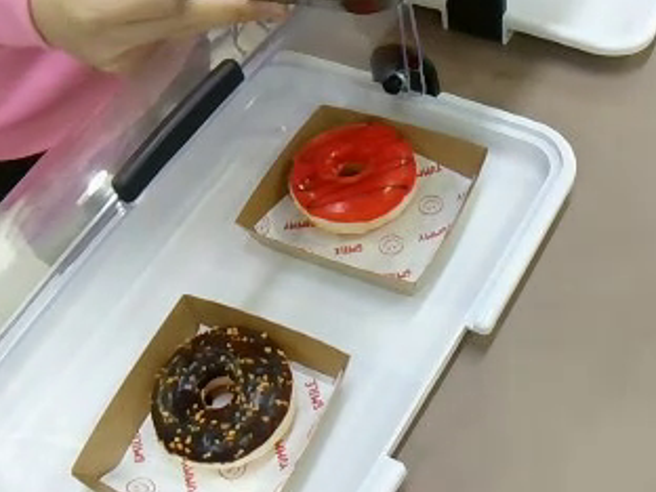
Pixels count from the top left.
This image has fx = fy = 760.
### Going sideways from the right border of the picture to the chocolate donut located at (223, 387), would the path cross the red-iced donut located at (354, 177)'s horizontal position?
yes

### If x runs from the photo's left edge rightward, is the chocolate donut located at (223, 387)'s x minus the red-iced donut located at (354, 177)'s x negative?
yes

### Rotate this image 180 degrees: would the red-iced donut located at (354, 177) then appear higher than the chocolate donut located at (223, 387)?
no

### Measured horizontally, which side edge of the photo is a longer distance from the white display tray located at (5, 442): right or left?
right

